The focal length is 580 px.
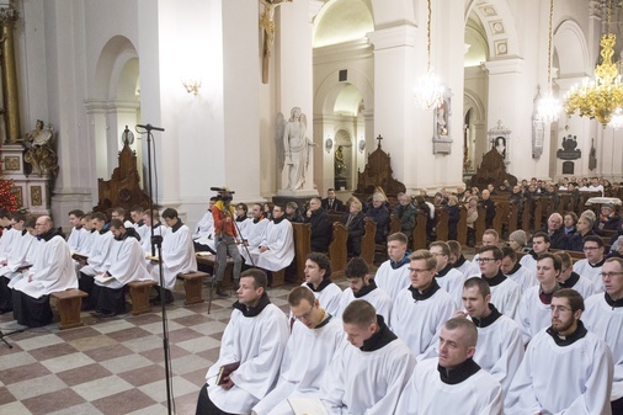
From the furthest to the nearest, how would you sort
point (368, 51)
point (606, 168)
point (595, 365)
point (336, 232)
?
point (606, 168)
point (368, 51)
point (336, 232)
point (595, 365)

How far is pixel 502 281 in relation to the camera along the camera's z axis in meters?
5.25

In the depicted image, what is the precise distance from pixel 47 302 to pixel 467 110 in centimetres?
2349

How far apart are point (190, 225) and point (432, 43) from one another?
9535 millimetres

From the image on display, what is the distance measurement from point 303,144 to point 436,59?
7.04 m

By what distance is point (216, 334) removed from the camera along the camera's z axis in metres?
7.09

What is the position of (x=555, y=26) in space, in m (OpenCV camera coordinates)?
(10.02, -7.41, 23.53)

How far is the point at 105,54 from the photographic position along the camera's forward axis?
49.9 feet

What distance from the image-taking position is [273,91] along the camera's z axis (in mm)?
12881

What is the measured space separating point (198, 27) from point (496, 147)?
13.2m

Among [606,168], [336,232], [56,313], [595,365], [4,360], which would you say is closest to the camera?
[595,365]

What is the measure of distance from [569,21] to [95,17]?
63.4 feet

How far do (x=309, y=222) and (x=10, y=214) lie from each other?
16.2ft

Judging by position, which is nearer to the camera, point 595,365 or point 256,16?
point 595,365

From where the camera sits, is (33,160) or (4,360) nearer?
(4,360)

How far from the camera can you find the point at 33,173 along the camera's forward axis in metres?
16.1

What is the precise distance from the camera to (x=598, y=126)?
26973 millimetres

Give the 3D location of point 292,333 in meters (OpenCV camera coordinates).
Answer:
(-0.13, 0.89, 4.08)

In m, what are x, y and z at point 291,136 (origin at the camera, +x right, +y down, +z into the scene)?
(-0.44, -1.55, 12.59)

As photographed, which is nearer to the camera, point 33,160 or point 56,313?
point 56,313

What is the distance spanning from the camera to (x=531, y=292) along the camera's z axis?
500 cm

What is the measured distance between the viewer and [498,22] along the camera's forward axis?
20.7m

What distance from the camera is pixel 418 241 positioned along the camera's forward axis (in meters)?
12.3
